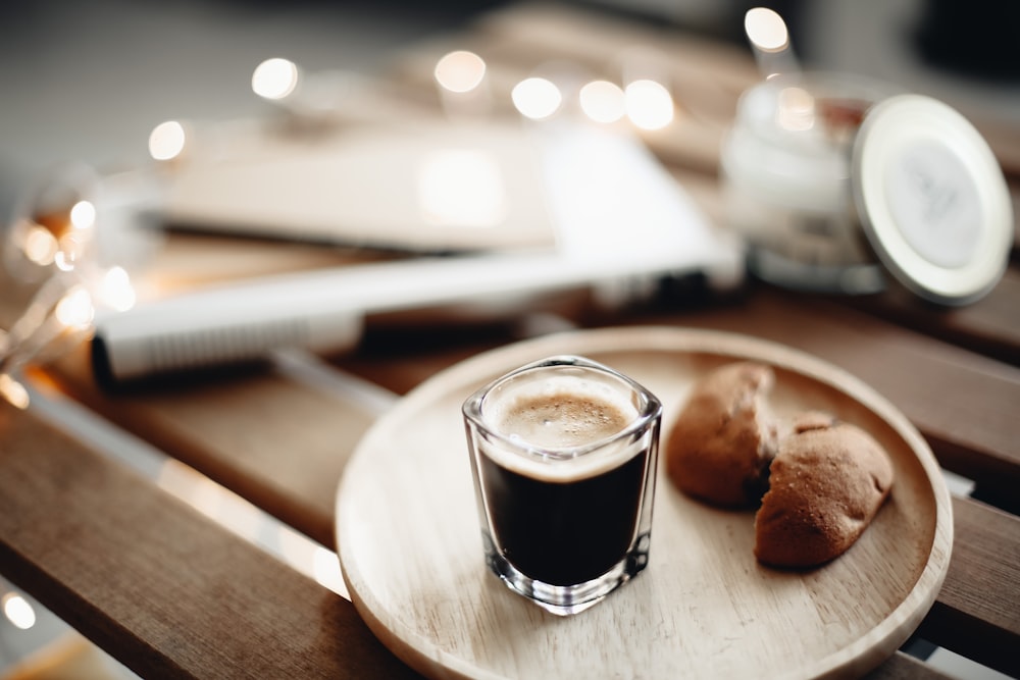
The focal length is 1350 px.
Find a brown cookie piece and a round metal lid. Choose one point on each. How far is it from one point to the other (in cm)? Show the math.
Brown cookie piece: at (820, 492), depth ≈ 35.2 cm
Round metal lid: at (932, 199), depth ≈ 45.0 cm
Gap across the image ≈ 10.6 cm
Depth gap = 45.0 − 35.2 = 9.8 cm
Straight-line distance = √(gap across the image² + depth gap²) = √(10.6² + 9.8²) = 14.4 cm
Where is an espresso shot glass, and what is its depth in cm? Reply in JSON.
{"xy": [565, 478], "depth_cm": 33.8}
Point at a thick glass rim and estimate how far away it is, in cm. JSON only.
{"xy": [563, 452], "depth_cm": 33.2}
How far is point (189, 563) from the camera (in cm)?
37.3
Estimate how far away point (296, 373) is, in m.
0.453
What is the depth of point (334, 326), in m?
0.447
